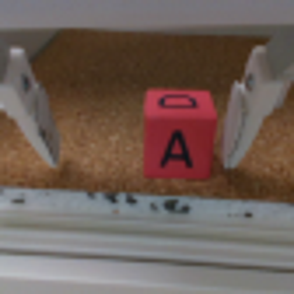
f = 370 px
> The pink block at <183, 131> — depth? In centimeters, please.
That's 17.8 centimeters.
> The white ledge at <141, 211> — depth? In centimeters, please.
That's 18.9 centimeters.
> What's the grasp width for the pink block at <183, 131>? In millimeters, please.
It's about 32 millimeters across.
